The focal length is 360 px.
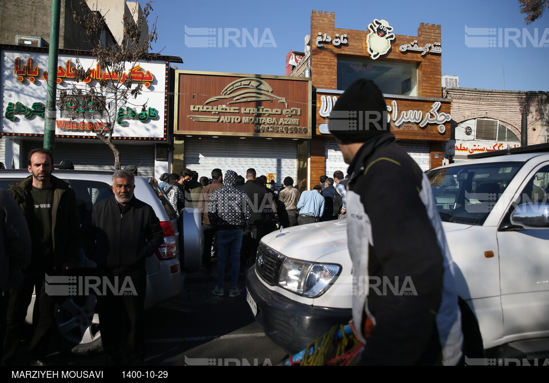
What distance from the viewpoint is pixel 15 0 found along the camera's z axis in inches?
551

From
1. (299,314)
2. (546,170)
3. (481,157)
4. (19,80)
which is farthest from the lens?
(19,80)

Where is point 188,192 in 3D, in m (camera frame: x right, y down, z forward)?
(-2.00, 0.02, 8.36)

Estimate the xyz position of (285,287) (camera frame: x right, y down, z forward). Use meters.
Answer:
(0.09, 0.75, 2.80)

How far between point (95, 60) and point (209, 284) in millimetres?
10624

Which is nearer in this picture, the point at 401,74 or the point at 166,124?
the point at 166,124

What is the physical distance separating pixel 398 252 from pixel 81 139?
541 inches

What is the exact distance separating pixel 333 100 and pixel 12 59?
11.6 m

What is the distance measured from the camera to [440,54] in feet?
51.6

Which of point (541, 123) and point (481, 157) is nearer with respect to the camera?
point (481, 157)

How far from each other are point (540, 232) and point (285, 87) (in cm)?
1222

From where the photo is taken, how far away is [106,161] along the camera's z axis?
44.8ft

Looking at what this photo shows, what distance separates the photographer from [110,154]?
13656 mm

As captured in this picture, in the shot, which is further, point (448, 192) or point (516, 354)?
point (448, 192)

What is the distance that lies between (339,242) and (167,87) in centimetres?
1201

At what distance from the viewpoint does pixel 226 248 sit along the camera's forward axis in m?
5.65

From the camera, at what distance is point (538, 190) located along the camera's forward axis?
3.18 meters

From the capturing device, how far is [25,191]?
324cm

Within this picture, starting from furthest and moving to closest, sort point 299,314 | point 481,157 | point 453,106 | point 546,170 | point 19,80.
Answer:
point 453,106 → point 19,80 → point 481,157 → point 546,170 → point 299,314

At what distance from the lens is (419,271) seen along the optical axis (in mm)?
1216

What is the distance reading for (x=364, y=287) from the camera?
4.86 ft

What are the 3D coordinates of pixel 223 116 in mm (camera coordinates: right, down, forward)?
(-1935, -2821, 13586)

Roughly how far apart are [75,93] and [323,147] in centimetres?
889
